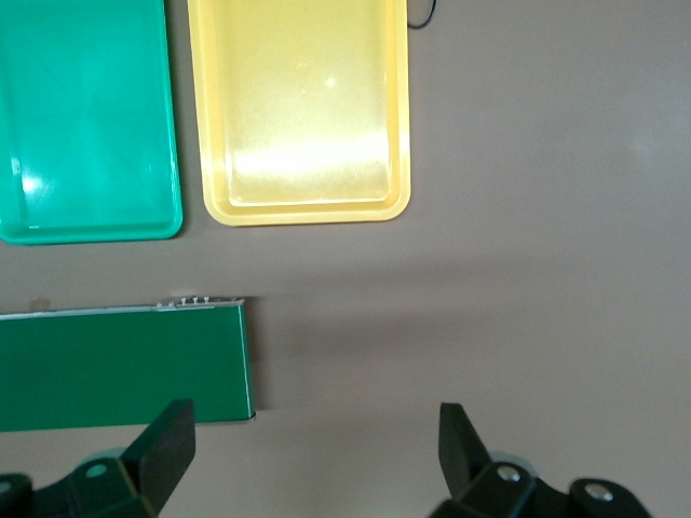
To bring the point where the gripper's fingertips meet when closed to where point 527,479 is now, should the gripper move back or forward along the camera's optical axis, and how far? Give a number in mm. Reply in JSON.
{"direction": "back", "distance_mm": 62}

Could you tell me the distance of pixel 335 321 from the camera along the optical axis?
1.907ft

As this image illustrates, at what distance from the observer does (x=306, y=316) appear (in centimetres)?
58.1

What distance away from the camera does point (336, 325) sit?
1.909 feet

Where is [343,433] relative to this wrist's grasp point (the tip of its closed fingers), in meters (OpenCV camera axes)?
(0.004, 0.191, 0.440)

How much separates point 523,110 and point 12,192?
0.69m

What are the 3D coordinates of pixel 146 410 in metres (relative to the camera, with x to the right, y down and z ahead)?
(-0.258, 0.191, 0.529)

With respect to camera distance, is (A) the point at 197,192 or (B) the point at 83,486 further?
(A) the point at 197,192

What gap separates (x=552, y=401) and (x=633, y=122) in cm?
39.6

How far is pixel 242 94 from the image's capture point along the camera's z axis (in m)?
0.54

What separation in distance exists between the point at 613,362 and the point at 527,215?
0.809ft

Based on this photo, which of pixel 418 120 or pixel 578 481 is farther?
pixel 418 120

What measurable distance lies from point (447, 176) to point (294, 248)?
0.23 m

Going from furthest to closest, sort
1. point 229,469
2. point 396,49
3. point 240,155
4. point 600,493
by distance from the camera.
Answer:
point 229,469, point 240,155, point 396,49, point 600,493

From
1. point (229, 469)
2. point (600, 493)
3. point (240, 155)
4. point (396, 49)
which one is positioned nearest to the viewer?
point (600, 493)

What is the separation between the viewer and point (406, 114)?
519 mm

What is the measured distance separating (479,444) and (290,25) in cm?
55.0

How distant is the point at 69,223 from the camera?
22.21 inches

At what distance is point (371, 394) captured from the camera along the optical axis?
23.44 inches

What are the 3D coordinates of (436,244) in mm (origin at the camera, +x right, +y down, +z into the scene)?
(119, -22, 565)

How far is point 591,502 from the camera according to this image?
0.303ft

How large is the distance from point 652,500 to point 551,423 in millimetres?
197

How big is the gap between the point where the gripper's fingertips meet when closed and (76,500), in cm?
8.6

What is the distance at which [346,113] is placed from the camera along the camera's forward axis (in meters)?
0.54

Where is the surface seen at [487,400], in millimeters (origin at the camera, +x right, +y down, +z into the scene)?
(199, 201, 595)

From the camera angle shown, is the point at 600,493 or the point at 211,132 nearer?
the point at 600,493

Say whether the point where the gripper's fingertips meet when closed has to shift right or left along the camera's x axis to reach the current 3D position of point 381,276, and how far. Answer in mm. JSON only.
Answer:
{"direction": "right", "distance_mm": 56}
